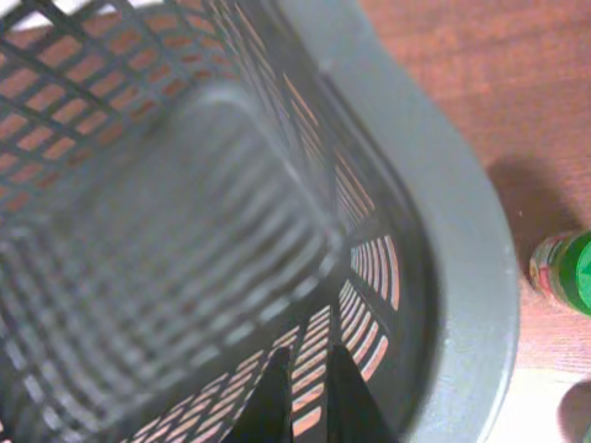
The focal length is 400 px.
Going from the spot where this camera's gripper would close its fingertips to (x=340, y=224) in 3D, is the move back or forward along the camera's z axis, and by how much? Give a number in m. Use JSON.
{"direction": "forward", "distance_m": 0.247}

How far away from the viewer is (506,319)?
0.292ft

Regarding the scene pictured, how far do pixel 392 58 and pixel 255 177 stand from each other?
273 mm

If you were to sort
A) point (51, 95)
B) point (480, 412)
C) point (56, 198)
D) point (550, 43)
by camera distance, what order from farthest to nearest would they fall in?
point (56, 198)
point (550, 43)
point (51, 95)
point (480, 412)

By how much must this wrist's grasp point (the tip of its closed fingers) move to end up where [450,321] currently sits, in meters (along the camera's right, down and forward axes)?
(0.031, -0.011, -0.004)

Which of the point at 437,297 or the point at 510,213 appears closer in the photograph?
the point at 437,297

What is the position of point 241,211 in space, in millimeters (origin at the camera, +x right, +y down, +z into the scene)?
(-48, -9, 362)

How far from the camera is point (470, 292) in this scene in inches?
3.53

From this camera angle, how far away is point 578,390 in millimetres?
331

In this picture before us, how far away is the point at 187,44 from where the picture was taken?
0.31 meters

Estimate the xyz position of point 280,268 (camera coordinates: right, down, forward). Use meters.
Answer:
(-0.013, 0.042, 0.354)

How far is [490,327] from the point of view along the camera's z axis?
89mm

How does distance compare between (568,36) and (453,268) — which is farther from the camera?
(568,36)

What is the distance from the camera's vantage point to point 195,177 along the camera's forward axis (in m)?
0.37

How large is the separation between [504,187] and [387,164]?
1.002 feet

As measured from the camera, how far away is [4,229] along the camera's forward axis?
0.40 metres

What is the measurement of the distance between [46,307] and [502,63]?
48.9 cm

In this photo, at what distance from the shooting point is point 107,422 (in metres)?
0.38

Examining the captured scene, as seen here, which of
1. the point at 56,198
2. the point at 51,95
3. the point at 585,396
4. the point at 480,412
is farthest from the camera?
the point at 56,198

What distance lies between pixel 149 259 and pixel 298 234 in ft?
0.46

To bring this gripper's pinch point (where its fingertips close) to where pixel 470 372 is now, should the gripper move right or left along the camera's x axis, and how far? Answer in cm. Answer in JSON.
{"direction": "right", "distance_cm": 3.6}

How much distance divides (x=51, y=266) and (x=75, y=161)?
106mm

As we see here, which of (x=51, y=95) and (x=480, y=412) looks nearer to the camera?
(x=480, y=412)

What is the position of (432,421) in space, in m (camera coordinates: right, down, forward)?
(0.032, 0.046, 0.091)

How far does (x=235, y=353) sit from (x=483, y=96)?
32.5 centimetres

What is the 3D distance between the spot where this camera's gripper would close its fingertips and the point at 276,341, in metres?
0.26

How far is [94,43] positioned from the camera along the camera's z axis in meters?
0.28
